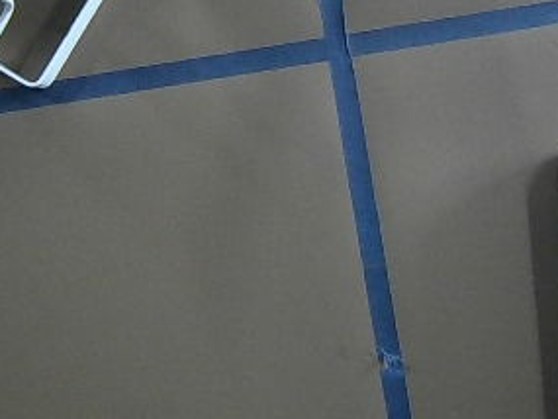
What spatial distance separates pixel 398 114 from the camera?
0.376 m

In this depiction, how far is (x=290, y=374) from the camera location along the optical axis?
0.384 metres

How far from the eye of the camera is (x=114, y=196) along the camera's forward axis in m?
0.380

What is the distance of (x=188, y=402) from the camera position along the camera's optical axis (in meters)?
0.385

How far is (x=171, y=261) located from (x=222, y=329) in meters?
0.035

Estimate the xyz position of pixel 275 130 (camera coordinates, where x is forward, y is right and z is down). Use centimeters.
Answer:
(37.7, -0.2, -3.3)

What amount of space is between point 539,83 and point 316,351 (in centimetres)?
14.6

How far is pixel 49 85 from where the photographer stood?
1.235ft

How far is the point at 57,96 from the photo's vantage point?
0.378m

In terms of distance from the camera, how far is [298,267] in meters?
0.381

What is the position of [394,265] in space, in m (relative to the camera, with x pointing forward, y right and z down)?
(0.380, 0.048, 0.023)

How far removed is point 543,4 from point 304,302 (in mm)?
160

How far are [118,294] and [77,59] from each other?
3.86 inches

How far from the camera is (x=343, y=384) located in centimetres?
38.4

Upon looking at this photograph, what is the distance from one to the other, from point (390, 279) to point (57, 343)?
0.139m

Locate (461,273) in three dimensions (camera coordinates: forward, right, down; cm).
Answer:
(38.0, 7.6, 2.7)

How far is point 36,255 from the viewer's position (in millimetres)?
382

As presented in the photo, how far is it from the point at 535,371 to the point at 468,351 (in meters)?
0.029
